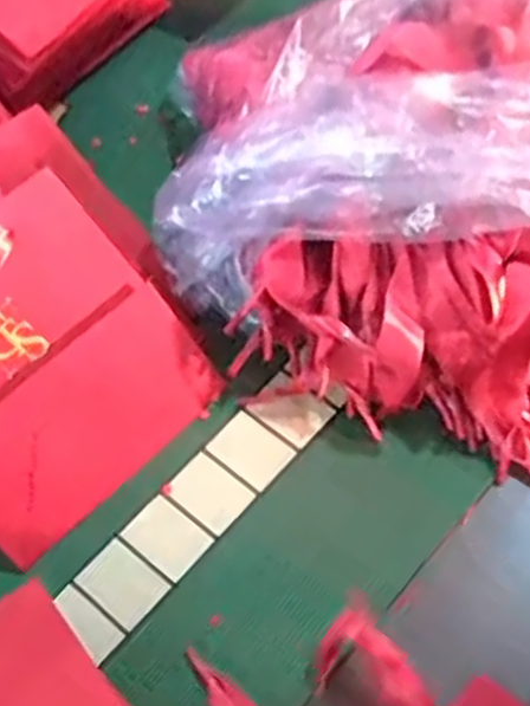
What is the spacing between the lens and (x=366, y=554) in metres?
0.586

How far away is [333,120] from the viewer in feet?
1.283

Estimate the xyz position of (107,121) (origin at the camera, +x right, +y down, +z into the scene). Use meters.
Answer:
(-0.099, -0.144, 0.556)

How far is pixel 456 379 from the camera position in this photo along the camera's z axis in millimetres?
409

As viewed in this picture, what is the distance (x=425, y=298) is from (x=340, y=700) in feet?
0.624

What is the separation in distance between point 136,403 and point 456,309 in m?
0.164

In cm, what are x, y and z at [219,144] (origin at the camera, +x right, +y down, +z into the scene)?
(-2.2, -9.9, 42.5)

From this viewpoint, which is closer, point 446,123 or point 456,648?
point 446,123

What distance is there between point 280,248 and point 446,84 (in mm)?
104

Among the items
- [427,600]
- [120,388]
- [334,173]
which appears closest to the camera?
[334,173]

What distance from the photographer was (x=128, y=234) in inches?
17.75

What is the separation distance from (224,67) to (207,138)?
56 millimetres

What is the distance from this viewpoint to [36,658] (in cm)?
34.9

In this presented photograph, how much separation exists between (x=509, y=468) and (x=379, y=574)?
20.4cm

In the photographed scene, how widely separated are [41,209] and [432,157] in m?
0.185

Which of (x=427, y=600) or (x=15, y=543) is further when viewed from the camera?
(x=427, y=600)

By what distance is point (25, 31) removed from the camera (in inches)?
20.67

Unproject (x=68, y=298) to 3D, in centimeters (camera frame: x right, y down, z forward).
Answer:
(-9.6, -2.5, 42.0)

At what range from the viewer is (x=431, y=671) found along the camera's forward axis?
0.465m

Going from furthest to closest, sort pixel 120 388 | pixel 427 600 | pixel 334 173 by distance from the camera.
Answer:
pixel 427 600 → pixel 120 388 → pixel 334 173

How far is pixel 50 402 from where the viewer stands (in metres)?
0.411

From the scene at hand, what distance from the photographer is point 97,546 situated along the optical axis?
409mm

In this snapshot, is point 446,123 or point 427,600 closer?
point 446,123
